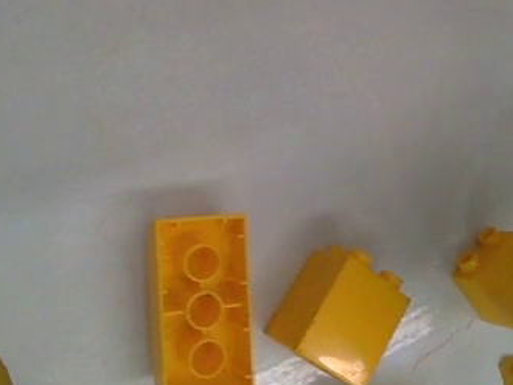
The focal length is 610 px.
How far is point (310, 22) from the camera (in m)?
0.252
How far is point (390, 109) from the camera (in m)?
0.265
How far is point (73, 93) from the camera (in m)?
0.212
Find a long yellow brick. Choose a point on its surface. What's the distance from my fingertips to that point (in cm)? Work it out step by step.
Where the fingertips would meet: at (317, 384), depth ≈ 9.4 cm
Long yellow brick: at (202, 311), depth ≈ 20.5 cm
Forward = object depth - fingertip depth = 20.5 - 9.4 = 11.1 cm
Right of the fingertips ≈ -3.7 cm
Down from the fingertips ≈ 1.7 cm
Total distance = √(forward² + right² + down²) = √(11.1² + (-3.7)² + 1.7²) = 11.8 cm
